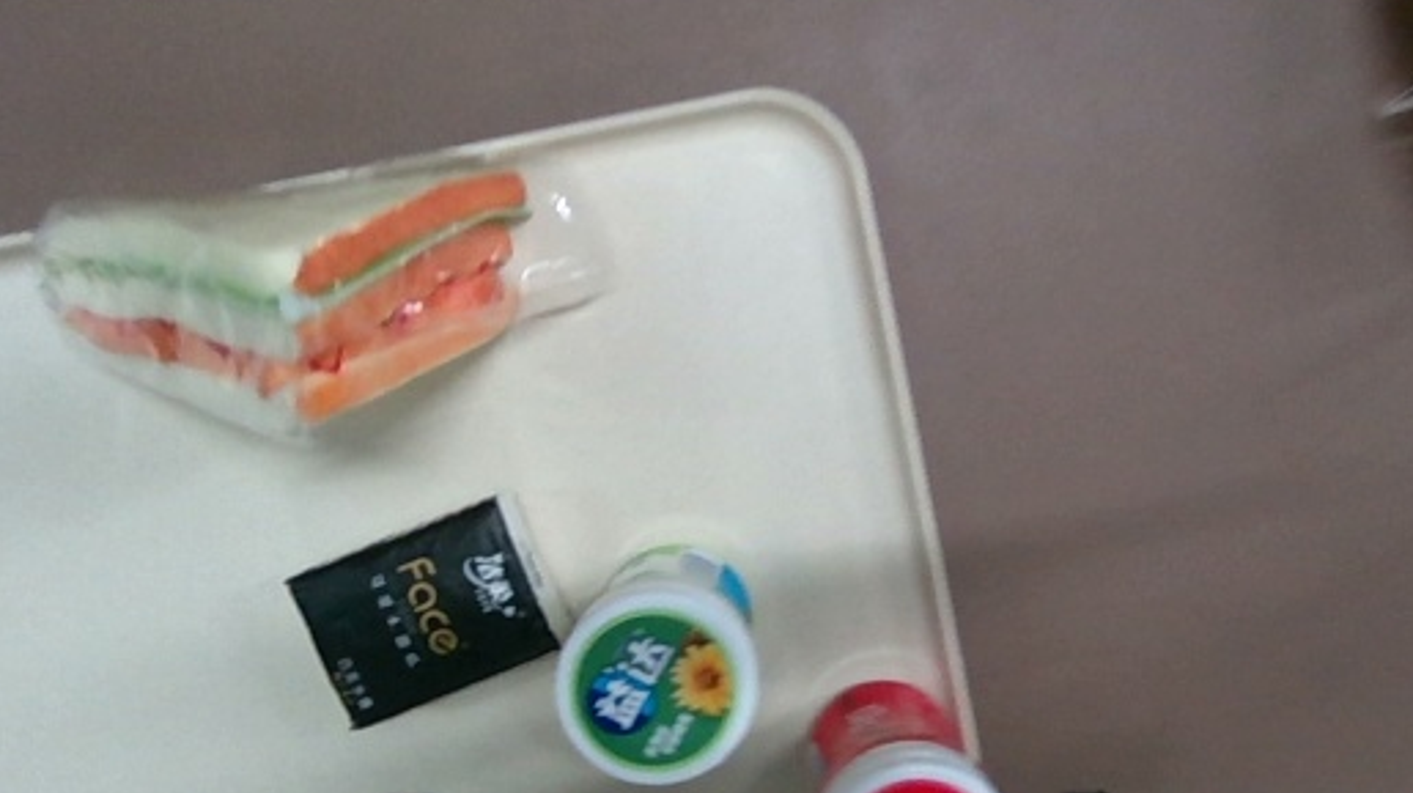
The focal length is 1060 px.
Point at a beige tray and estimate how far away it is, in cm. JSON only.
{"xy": [100, 690], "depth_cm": 35.5}
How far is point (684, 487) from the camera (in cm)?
36.2
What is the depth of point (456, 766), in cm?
36.6
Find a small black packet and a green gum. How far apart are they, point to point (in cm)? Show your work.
Small black packet: at (421, 607), depth ≈ 33.2 cm
Green gum: at (659, 692), depth ≈ 28.4 cm
Offset across the image ≈ 8.4 cm
Depth offset = 33.2 - 28.4 = 4.8 cm
Distance = sqrt(offset across the image^2 + depth offset^2) = sqrt(8.4^2 + 4.8^2) = 9.7 cm
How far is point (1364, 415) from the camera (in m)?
0.376
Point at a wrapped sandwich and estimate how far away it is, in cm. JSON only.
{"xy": [308, 289], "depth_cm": 25.4}
